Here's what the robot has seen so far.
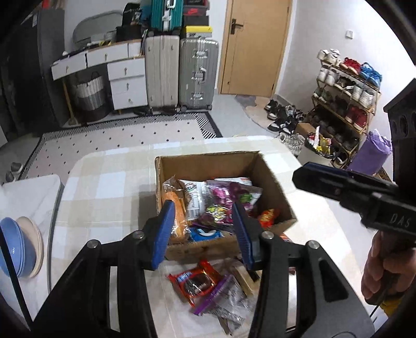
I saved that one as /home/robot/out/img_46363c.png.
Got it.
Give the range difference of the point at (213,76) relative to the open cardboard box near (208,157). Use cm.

about 115.6 centimetres

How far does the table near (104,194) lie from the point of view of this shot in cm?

about 32.9 centimetres

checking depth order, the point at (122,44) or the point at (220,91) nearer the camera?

the point at (122,44)

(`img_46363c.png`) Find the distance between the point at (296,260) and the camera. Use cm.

about 6.4 centimetres

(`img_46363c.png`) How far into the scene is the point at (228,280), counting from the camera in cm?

about 21.0 centimetres

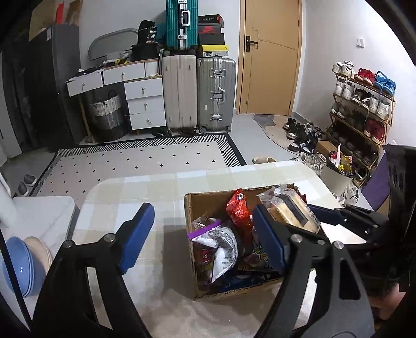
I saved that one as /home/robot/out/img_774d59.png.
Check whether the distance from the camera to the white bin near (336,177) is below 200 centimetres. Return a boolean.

true

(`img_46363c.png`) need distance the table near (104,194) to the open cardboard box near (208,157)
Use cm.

about 27.2 centimetres

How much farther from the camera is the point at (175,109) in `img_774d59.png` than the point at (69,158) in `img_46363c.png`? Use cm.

47.0 centimetres

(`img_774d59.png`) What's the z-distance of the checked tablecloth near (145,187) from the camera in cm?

about 40.2 centimetres

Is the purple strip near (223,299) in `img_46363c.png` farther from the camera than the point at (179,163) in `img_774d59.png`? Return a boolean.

false

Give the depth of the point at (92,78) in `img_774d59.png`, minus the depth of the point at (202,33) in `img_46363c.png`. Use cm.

-15.7 centimetres

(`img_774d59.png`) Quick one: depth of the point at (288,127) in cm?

about 172.2 centimetres

